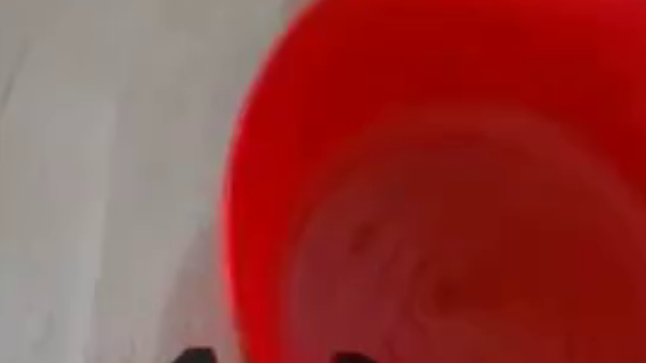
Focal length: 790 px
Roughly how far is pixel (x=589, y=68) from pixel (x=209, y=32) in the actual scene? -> ~6.9 cm
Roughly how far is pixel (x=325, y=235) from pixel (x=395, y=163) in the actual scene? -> ~1.8 cm
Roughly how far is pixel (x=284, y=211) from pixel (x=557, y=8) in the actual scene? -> ~5.1 cm
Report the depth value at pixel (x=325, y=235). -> Approximately 13.2 cm.
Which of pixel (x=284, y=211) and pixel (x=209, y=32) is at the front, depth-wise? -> Pixel (x=284, y=211), by the look of it.
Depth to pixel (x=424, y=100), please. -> Around 13.5 cm.
